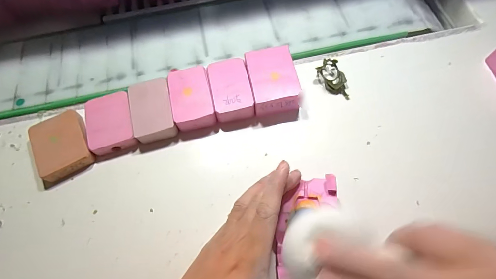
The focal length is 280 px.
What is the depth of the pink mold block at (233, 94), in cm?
33.4
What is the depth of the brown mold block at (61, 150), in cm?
32.0
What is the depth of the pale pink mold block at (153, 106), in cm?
32.8
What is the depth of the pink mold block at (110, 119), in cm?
32.6
